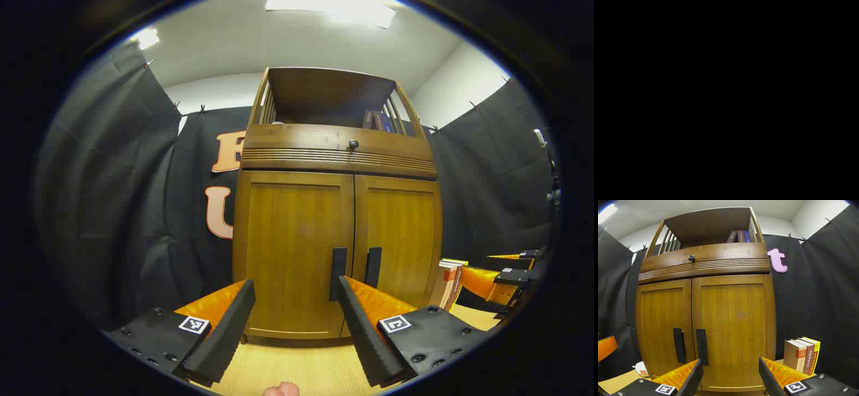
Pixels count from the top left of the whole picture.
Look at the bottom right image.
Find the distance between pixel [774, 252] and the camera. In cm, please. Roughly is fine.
102 cm
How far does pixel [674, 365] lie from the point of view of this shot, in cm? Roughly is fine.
37 cm
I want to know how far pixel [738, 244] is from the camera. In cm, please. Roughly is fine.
44 cm
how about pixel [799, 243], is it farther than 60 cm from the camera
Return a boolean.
True
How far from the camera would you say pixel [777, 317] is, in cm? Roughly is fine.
92 cm
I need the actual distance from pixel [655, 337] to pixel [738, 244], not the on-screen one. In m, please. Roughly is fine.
0.55 m
